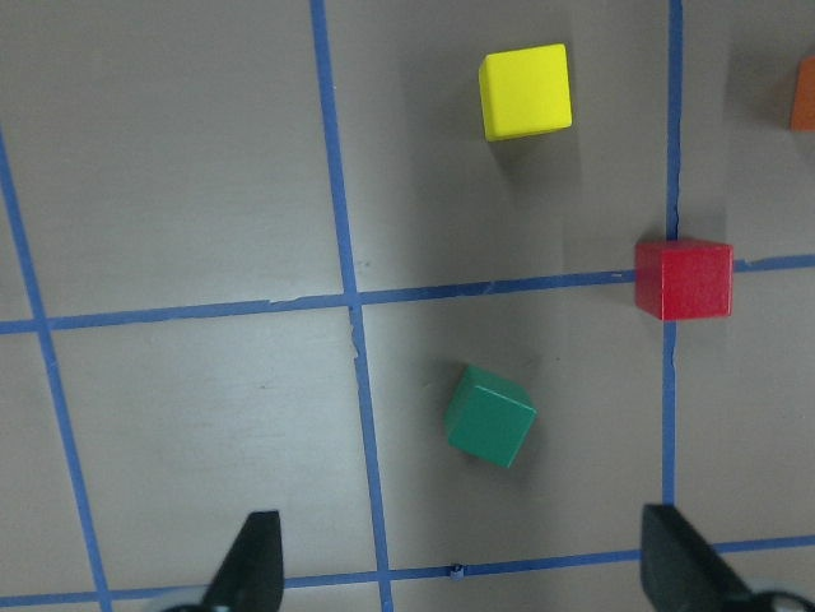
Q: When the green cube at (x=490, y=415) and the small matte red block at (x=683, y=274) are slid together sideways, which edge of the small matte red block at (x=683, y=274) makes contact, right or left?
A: left
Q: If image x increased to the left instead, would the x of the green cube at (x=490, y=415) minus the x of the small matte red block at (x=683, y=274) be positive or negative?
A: positive
